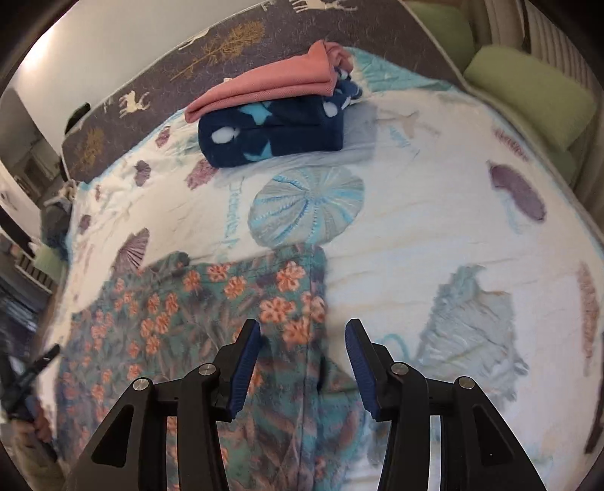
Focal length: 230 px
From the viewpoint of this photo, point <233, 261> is 17.7 cm away.
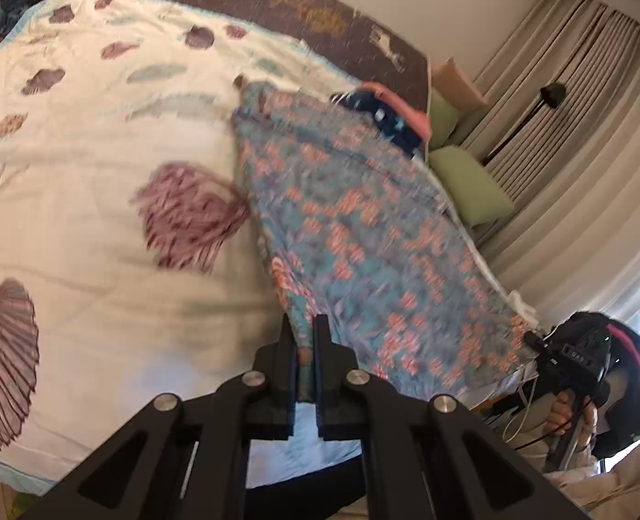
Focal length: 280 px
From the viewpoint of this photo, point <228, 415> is 6.0 cm away.
